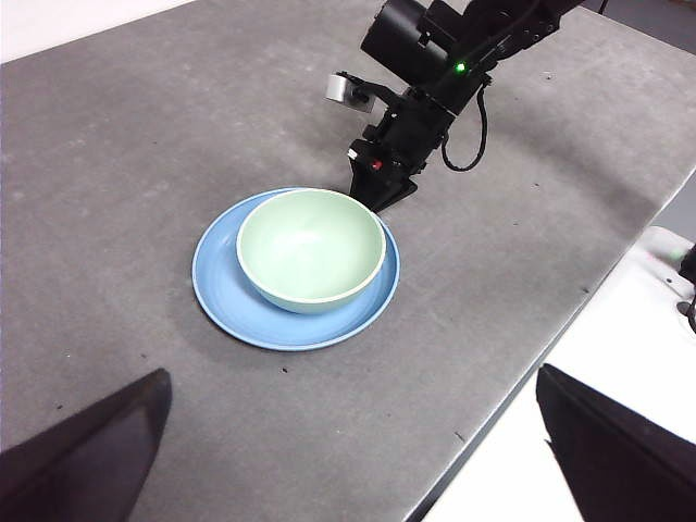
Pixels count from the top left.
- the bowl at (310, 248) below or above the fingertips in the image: above
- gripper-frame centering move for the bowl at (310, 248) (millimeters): 49 left, 97 down
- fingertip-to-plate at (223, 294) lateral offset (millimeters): 129 left
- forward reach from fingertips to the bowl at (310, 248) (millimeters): 383
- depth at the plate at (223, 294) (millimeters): 474
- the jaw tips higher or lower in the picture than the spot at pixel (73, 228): lower
